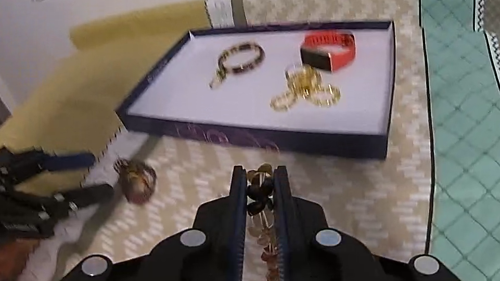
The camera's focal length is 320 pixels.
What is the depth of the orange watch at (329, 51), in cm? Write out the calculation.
Real size ≈ 6.3 cm
Endpoints: (300, 51), (355, 51)
Size in pixels = 355 − 300 = 55 px
Distance = focal length × real size ÷ size in pixels = 320 × 6.3 ÷ 55 = 36.7 cm
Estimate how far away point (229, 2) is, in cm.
51.1
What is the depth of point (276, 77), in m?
0.372
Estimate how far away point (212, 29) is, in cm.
46.0
